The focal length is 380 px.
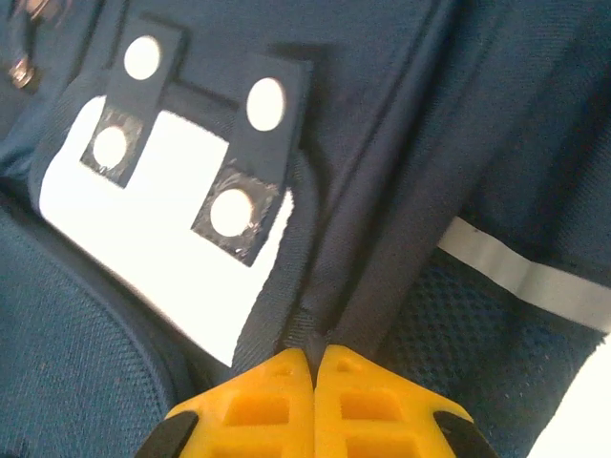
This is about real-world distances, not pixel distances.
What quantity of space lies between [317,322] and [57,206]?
4.48 inches

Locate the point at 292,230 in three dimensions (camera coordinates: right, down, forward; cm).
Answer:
(-0.4, -0.1, 10.7)

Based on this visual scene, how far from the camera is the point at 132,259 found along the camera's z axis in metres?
0.131

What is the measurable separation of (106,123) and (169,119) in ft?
0.099

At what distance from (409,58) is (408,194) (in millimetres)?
36

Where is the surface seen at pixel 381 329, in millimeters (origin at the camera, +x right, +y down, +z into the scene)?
(20, 26, 101)

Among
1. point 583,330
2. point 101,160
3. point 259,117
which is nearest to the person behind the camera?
point 583,330

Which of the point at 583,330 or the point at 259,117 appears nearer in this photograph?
the point at 583,330

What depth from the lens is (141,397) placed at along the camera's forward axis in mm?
112

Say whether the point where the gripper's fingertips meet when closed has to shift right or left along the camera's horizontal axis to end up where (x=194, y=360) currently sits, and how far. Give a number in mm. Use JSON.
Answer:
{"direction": "left", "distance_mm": 37}

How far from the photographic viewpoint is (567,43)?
0.301 feet

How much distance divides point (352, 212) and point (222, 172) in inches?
1.73

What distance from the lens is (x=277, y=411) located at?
0.071 meters

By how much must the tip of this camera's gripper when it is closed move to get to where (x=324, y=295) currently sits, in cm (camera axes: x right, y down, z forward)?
(0.3, -1.7, 1.1)

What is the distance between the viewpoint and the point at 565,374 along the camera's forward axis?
0.297 feet

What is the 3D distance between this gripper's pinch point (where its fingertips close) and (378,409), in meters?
0.025

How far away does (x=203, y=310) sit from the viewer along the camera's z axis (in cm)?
11.7

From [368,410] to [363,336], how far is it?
0.030m

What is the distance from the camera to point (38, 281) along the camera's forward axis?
13.7cm

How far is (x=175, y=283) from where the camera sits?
0.403 ft

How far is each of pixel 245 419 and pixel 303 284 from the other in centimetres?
4.2

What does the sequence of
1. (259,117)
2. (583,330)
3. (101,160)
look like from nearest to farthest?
(583,330), (259,117), (101,160)

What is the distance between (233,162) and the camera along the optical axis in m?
0.117

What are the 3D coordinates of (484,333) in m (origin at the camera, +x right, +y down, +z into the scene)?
(0.047, 0.026, 0.098)

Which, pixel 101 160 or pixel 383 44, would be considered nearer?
pixel 383 44

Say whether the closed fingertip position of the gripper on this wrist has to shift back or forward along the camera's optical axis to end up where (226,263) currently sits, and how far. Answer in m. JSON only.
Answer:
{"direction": "forward", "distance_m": 0.023}

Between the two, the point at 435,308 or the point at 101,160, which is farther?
the point at 101,160
